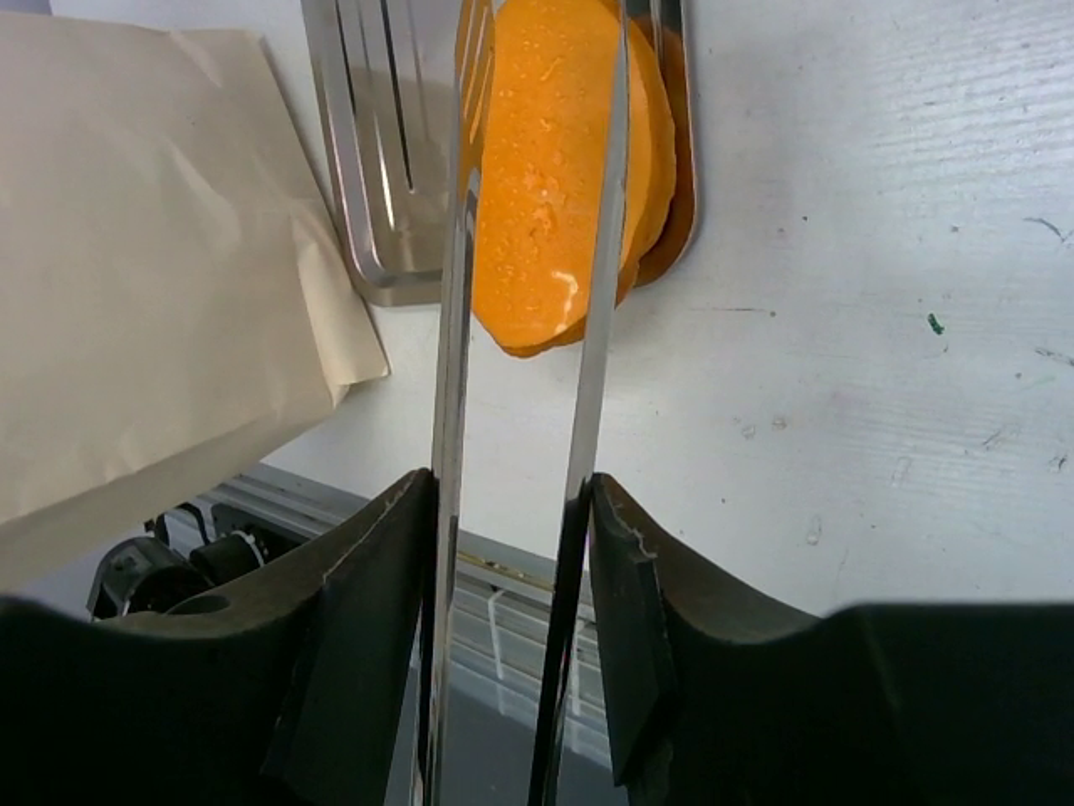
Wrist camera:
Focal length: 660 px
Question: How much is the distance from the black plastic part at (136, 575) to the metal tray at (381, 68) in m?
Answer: Around 0.445 m.

